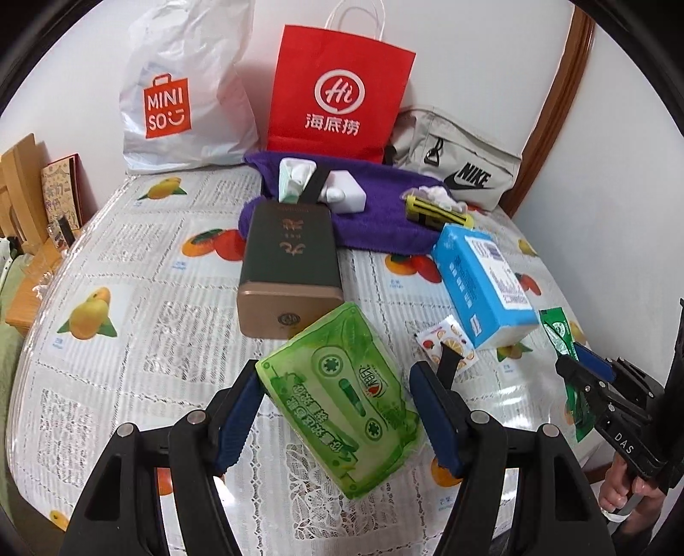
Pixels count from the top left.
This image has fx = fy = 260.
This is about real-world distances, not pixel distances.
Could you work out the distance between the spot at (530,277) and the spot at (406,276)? Roughly 301 millimetres.
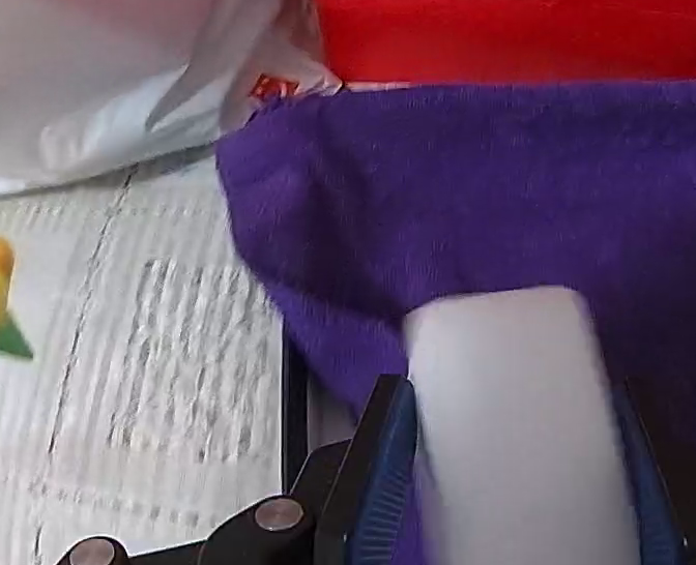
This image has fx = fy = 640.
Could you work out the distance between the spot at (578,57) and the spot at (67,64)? Roughly 209 millimetres.
